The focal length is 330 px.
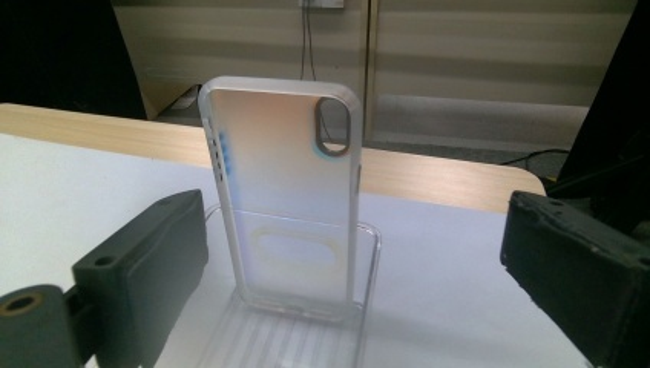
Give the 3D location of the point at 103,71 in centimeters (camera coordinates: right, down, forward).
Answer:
(-75.1, -38.2, 112.4)

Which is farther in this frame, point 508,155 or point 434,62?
point 508,155

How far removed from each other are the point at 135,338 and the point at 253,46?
1.464 metres

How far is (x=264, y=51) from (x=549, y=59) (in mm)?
1073

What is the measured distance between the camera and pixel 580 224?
7.2cm

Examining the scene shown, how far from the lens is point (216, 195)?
0.309 metres

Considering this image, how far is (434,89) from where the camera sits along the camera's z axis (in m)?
1.352

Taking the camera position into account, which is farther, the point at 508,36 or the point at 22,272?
the point at 508,36

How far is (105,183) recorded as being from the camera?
0.328 meters

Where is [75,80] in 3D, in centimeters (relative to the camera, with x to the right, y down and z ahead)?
(-80.7, -33.4, 107.2)

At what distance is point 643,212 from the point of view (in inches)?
41.70

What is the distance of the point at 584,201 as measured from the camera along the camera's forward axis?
123.6 cm

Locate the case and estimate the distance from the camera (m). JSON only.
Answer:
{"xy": [284, 190], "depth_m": 0.171}

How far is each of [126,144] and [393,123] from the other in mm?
1472

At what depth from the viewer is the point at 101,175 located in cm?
33.7

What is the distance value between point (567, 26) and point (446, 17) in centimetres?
38.7

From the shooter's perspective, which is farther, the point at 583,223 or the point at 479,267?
the point at 479,267

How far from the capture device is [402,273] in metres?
0.238
